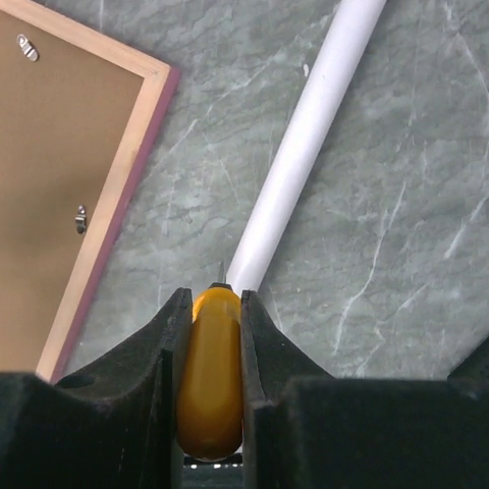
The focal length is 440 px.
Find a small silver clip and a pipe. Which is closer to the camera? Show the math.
Small silver clip: pixel (28, 48), depth ~ 33.4 cm
Pipe: pixel (294, 168), depth ~ 28.4 cm
Comparison: 28.4 < 33.4
Answer: pipe
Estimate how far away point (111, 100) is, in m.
0.327
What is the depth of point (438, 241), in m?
0.294
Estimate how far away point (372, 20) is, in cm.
26.3
